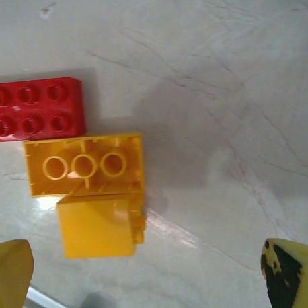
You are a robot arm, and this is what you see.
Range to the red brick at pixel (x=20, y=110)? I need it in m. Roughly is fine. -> 0.14 m
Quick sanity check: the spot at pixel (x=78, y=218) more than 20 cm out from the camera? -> no
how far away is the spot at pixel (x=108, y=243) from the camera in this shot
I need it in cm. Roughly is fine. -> 14 cm
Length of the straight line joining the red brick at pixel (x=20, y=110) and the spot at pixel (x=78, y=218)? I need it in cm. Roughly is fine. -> 7 cm
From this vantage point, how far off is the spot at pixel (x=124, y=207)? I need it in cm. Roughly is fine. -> 13 cm
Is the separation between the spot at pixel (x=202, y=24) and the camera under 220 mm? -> yes
